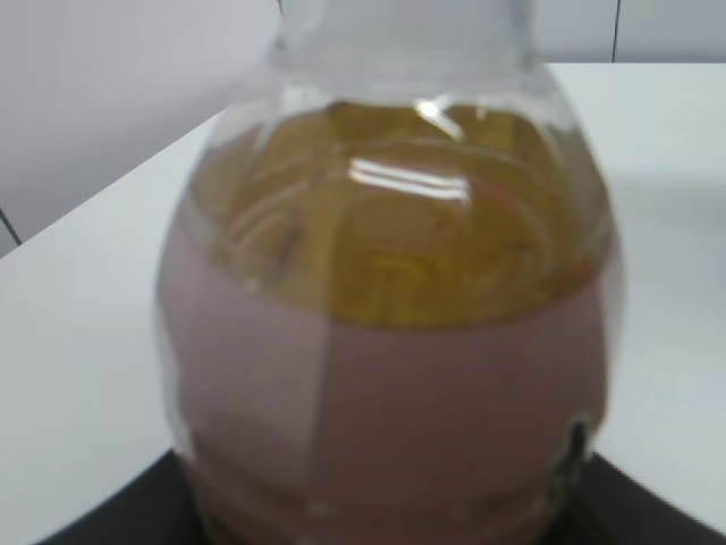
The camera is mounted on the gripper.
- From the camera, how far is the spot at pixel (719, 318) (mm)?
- 268 millimetres.
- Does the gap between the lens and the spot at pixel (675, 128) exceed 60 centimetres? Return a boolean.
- False
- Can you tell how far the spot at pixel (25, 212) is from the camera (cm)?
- 48.9 centimetres.
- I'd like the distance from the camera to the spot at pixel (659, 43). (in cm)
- 55.6 centimetres.
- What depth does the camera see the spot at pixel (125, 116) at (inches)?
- 22.0 inches.
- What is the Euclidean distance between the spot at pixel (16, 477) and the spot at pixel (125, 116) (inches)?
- 15.7 inches.
